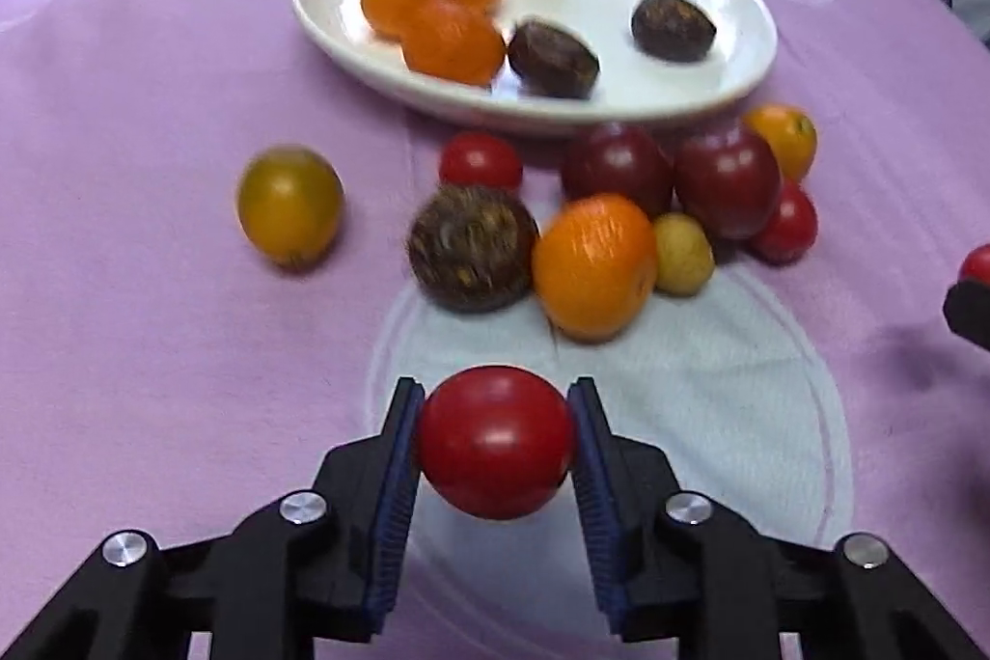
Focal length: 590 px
Which way does the red fruit near (493,432) slide in the picture if it's pulled toward the yellow-brown round fruit near (289,197), left or right? Answer: left
To find the yellow-brown round fruit near (289,197) in a copy of this photo flipped top-to-bottom, should you look on the left or right? Answer: left
